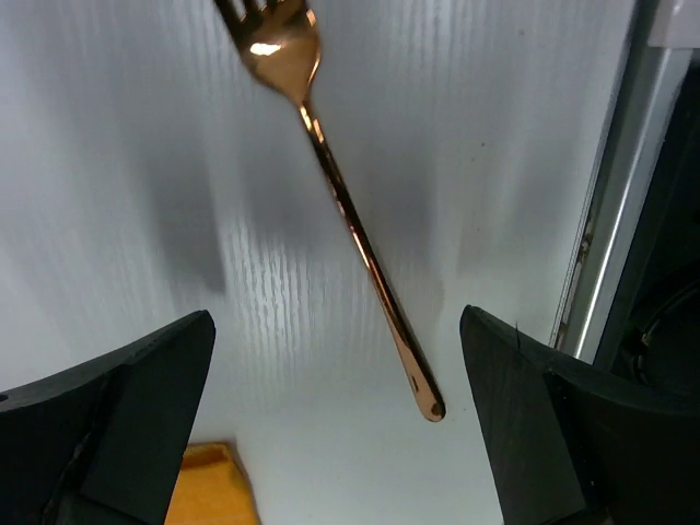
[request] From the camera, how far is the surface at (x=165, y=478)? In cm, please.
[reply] 11.1 cm
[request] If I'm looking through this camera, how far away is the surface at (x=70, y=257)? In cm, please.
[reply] 15.1 cm
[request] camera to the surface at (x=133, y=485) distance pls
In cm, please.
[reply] 9.6 cm
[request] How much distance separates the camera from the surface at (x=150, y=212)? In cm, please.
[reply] 14.5 cm
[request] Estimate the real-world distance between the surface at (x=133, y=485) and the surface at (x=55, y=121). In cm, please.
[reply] 10.7 cm
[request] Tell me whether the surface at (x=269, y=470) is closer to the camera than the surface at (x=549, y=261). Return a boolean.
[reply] false
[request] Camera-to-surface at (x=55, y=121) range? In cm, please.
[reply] 13.0 cm
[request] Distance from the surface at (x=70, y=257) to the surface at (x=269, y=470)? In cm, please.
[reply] 13.4 cm
